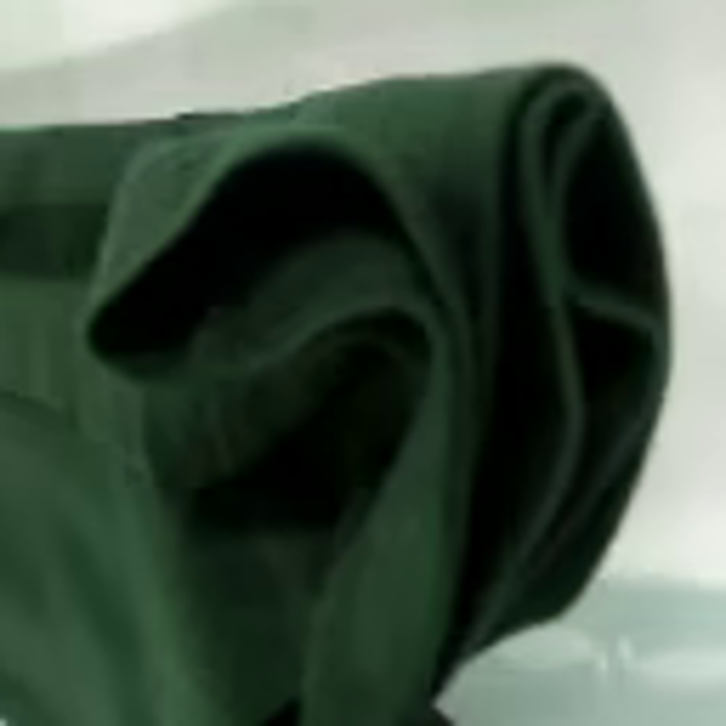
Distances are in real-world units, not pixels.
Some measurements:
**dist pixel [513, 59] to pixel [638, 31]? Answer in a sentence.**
Taking depth into account, pixel [513, 59] and pixel [638, 31] are 2.7 cm apart.

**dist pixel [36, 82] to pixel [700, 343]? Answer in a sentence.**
Taking depth into account, pixel [36, 82] and pixel [700, 343] are 19.4 cm apart.

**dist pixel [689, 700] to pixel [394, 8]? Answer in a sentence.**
Taking depth into account, pixel [689, 700] and pixel [394, 8] are 16.1 cm apart.

